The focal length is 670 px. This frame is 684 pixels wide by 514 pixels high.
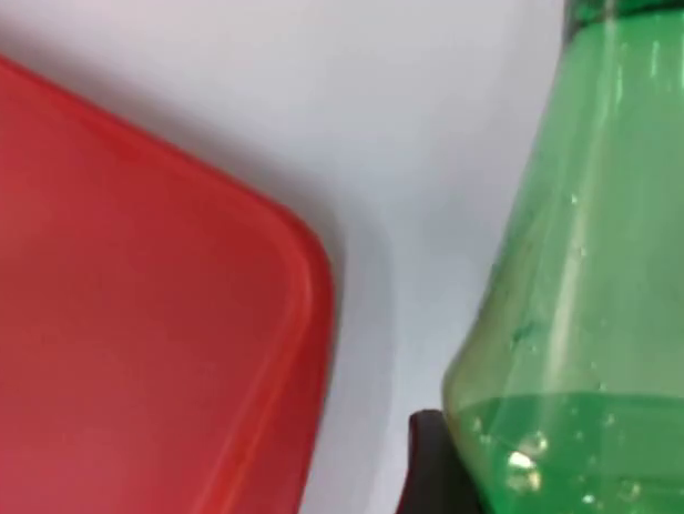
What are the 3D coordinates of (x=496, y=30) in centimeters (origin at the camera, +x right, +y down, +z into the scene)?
(4.0, -5.9, 18.0)

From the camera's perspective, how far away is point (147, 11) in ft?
0.669

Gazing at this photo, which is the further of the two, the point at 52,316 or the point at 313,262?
the point at 52,316

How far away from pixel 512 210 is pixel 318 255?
5.4 centimetres

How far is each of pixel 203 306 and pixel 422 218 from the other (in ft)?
0.235

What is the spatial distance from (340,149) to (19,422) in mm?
141

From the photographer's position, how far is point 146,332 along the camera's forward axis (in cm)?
21.1

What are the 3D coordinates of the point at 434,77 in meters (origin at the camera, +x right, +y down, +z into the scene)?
(0.025, -0.049, 0.186)

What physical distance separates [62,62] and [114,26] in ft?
0.069

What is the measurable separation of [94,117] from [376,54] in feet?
0.275

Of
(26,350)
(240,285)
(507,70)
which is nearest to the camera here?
(507,70)

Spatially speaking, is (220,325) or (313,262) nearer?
(313,262)

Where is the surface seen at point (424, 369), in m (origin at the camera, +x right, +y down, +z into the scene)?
(0.024, 0.033, 0.197)

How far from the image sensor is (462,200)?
18.9 centimetres

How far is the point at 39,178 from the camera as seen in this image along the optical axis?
8.47 inches

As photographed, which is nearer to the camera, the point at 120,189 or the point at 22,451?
the point at 120,189

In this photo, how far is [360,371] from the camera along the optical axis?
0.201m

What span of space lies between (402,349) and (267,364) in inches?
1.60

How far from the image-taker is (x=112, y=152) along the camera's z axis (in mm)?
203

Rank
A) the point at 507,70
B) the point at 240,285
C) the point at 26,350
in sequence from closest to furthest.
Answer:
the point at 507,70, the point at 240,285, the point at 26,350

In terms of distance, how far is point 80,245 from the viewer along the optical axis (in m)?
0.214

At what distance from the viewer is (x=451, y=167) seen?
0.617 feet

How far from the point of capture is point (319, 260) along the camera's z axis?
184 mm
